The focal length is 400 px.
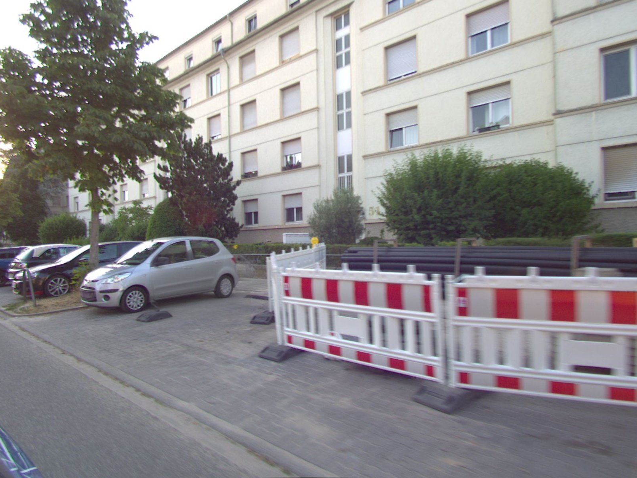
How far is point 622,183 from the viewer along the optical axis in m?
12.3

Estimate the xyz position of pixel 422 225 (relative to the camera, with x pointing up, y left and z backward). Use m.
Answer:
(0.37, -2.85, -10.97)

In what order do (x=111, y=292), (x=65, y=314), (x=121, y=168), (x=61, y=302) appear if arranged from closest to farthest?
1. (x=111, y=292)
2. (x=65, y=314)
3. (x=61, y=302)
4. (x=121, y=168)

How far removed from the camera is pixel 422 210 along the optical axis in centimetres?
1095

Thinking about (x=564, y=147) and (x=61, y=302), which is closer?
(x=61, y=302)

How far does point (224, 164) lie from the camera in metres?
23.2

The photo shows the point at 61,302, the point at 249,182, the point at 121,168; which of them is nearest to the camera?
the point at 61,302

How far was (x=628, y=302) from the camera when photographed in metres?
3.00

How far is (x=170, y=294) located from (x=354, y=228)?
23.7 feet

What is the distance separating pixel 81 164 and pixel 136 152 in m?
2.09

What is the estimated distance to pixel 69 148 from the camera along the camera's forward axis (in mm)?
9731

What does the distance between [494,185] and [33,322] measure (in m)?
11.5

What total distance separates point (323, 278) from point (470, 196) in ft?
24.6

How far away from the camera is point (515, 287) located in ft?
10.8

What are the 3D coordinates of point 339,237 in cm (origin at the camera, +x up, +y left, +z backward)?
(6, -69, -1343)

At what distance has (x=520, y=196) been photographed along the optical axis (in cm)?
1110

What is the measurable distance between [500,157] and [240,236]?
629 inches

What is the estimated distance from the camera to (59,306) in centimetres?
919

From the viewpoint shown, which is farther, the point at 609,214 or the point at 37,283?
the point at 609,214

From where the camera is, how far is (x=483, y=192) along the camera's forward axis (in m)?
10.7

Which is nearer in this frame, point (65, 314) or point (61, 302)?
point (65, 314)

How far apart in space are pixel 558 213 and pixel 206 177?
1730 cm

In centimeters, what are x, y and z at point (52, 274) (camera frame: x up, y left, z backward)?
(-97, 739, -1090)
